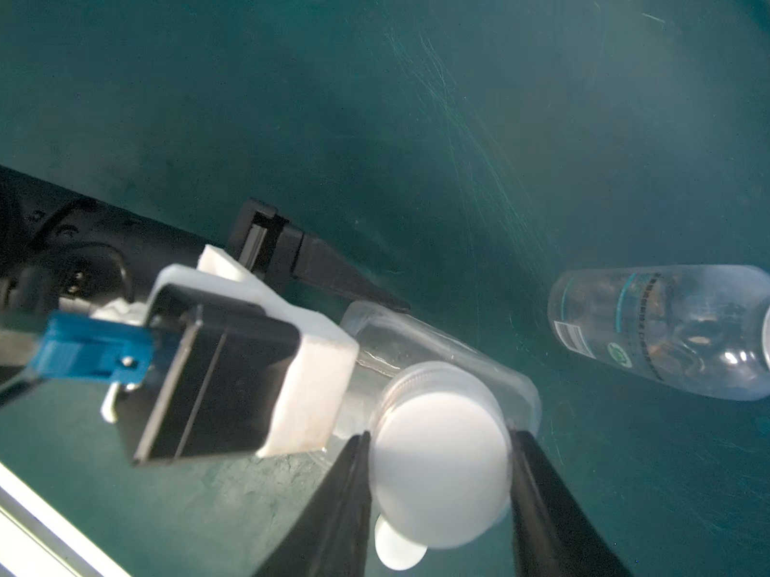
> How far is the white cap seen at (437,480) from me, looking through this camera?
0.086 meters
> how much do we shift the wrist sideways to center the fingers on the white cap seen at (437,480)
right 0.002 meters
